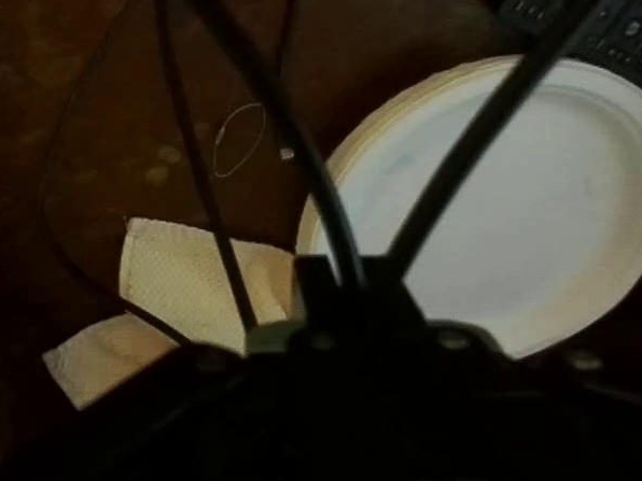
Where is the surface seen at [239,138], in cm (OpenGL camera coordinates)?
(-5.4, 6.8, -52.0)

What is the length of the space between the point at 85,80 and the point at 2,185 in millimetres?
94

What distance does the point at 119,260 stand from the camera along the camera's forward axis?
55.1cm

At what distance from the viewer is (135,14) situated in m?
0.454

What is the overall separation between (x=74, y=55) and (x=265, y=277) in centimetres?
20.4

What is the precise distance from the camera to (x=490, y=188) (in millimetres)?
569

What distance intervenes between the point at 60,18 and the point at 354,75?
0.619 ft

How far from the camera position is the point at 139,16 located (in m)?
0.454

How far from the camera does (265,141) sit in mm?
526

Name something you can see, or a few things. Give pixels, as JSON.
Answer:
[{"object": "black cable", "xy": [259, 80]}, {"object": "black remote", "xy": [611, 19]}]

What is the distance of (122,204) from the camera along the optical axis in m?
0.527

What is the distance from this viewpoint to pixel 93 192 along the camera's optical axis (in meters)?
0.516

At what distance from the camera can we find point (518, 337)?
637 millimetres

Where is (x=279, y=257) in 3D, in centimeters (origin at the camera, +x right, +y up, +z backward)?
(-3.0, -1.2, -56.8)

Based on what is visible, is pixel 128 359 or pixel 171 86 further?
pixel 128 359

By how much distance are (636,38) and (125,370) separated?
41.7cm

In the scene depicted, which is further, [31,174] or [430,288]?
[430,288]
